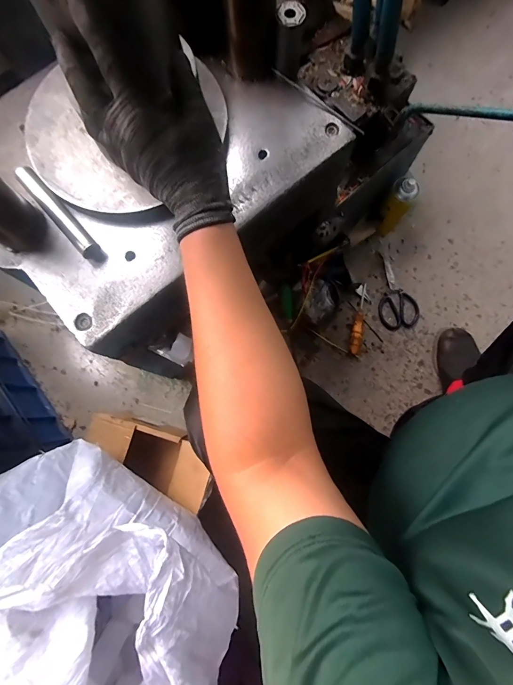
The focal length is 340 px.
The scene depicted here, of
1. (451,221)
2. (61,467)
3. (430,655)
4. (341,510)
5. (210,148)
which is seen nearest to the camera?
(430,655)

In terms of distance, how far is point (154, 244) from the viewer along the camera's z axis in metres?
0.437

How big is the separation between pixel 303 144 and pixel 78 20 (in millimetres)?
286

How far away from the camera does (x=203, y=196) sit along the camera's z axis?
31.0 centimetres

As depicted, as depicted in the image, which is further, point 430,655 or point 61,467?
point 61,467

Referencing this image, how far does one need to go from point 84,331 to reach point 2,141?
12.17 inches

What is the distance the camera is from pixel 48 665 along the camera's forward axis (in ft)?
1.433

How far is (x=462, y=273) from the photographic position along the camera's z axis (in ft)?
2.898

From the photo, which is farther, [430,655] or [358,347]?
[358,347]

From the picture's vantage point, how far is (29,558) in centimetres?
46.0

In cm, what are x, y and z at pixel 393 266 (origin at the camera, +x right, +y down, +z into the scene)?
(36.1, -20.1, 88.6)

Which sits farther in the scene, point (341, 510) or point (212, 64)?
point (212, 64)

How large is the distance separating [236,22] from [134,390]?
0.730 meters

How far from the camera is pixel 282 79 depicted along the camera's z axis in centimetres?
47.2

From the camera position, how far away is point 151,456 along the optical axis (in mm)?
688

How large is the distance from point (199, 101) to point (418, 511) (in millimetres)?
416

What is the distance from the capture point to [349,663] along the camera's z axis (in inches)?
6.58

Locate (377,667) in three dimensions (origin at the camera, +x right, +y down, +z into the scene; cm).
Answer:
(5.9, 15.8, 16.3)

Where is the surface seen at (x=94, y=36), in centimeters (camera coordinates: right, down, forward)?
(-12.6, -23.7, 26.0)

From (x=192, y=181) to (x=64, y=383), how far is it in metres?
0.732

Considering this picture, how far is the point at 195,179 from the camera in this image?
30.6cm

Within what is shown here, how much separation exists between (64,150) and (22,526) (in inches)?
21.75

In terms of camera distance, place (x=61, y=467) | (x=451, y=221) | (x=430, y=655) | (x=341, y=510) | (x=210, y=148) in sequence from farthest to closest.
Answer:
(x=451, y=221), (x=61, y=467), (x=210, y=148), (x=341, y=510), (x=430, y=655)
